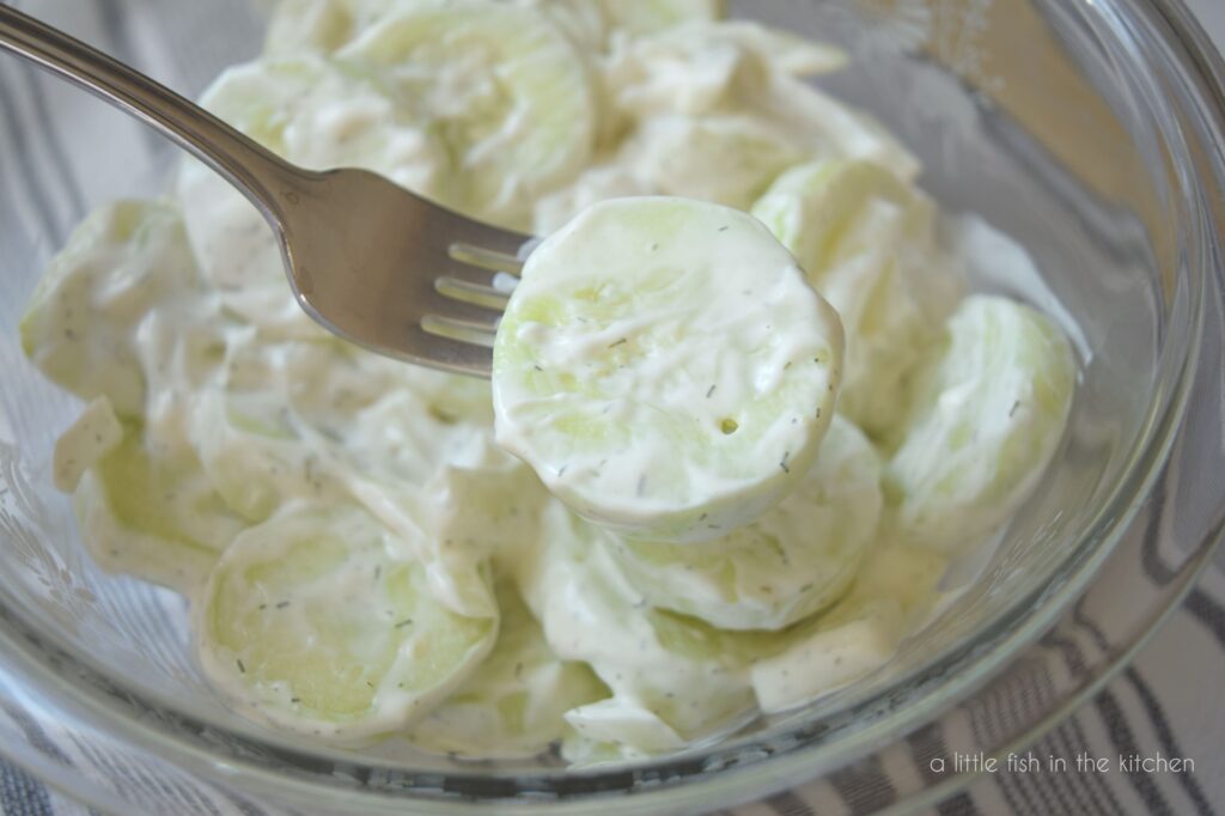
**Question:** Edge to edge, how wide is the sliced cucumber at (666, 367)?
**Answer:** Around 4.3 cm

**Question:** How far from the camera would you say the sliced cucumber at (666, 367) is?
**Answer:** Around 22.9 cm

